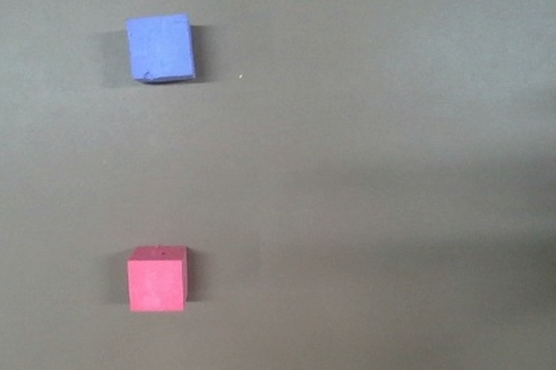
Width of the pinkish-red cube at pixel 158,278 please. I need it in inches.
2.6in
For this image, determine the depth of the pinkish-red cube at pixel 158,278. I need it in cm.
56.8cm
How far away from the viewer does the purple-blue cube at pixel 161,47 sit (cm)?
51.7cm
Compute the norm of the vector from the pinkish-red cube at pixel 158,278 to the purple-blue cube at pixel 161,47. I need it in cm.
24.2cm
